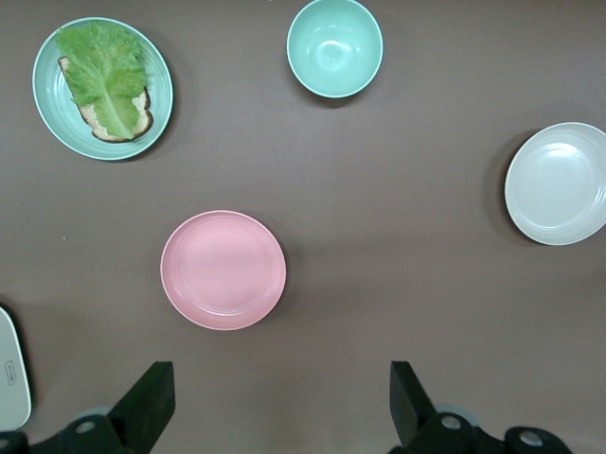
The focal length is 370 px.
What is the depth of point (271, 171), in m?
0.584
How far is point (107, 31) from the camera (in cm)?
51.9
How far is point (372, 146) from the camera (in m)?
0.584
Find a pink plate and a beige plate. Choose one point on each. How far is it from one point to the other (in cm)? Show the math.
Pink plate: at (222, 269), depth ≈ 60.4 cm
Beige plate: at (557, 184), depth ≈ 59.7 cm
Gap in the image plane ≈ 56.6 cm
Depth gap = 60.4 - 59.7 = 0.7 cm
Straight-line distance = √(gap in the image plane² + depth gap²) = √(56.6² + 0.7²) = 56.6 cm
